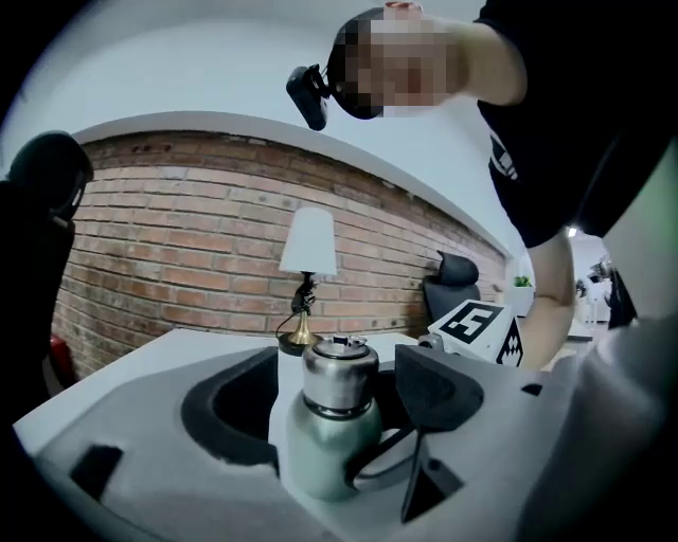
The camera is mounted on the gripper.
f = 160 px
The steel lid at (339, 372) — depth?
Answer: 87 mm.
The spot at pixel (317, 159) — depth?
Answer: 595 mm.
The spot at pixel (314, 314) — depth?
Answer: 550 mm.
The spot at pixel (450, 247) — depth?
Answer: 940 mm.
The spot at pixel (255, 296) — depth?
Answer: 478 mm.
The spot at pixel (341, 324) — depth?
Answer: 590 mm.
